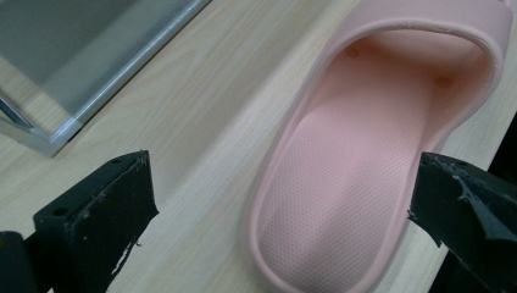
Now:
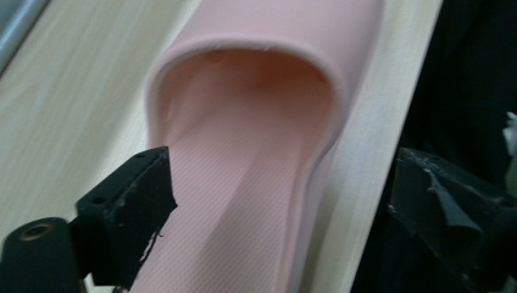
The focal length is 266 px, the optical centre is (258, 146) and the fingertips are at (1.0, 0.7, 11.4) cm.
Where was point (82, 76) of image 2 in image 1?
[231, 51]
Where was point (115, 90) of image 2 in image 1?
[256, 66]
